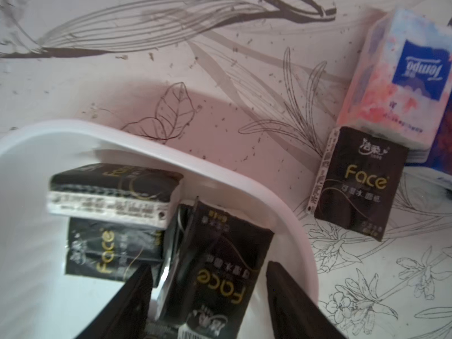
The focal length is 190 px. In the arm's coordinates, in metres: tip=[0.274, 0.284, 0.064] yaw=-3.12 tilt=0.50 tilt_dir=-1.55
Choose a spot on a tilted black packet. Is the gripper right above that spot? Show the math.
Tilted black packet: at (225, 234)
Where the gripper would land: (211, 270)
Offset right in the picture ≈ 0.007 m
Offset up in the picture ≈ 0.018 m
Picture right, in the arm's axes = (cos(yaw), sin(yaw)) = (cos(-3.12), sin(-3.12)) = (-1.000, -0.022)
Picture up, in the arm's axes = (-sin(yaw), cos(yaw)) = (0.022, -1.000)
Move = offset right · picture right + offset up · picture up = 0.007 · (-1.000, -0.022) + 0.018 · (0.022, -1.000) = (-0.007, -0.018) m
New position = tip + move = (0.274, 0.284) + (-0.007, -0.018) = (0.267, 0.266) m
Length of the move = √((-0.007)² + (-0.018)²) = 0.019 m
Lined up (within 0.02 m)? 0.019 < 0.02, so yes
